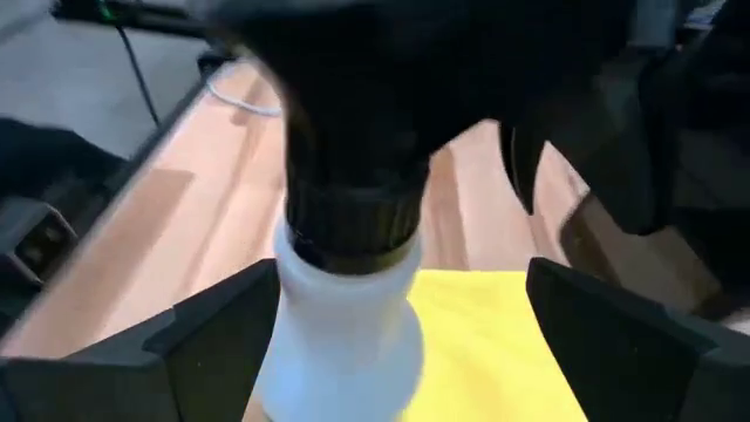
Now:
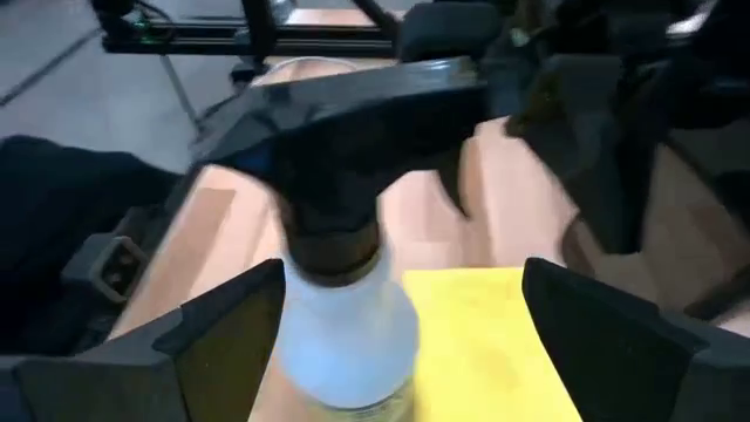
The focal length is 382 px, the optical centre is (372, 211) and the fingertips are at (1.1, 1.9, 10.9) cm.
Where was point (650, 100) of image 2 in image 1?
[685, 74]
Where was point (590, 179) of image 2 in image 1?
[616, 150]
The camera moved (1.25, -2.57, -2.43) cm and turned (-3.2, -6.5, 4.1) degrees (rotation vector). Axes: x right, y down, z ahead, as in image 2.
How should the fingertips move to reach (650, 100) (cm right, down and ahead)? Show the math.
Match in image 1: (685, 74)
Lens distortion: small
Without the rotation = (685, 74) rotated by (3.2, 6.5, -4.1) degrees = (761, 6)
Disparity in x = 761 − 650 = 111 px
Pixels from centre = 761 − 372 = 389 px
Depth = (focal length × move right − pixels from centre × move ahead) / disparity = (382 × 1.25 − 389 × (-2.43)) / 111 = (477.5 − (-945.27)) / 111 = 1422.77 / 111 = 12.8 cm
Right of the camera ≈ 9.5 cm
Down from the camera ≈ -3.8 cm
Offset = (right, down, depth) − fingertips = (9.5, -3.8, 12.8) − (1.1, 1.9, 10.9) = (8.4, -5.7, 1.9) cm
Between the fingers? no
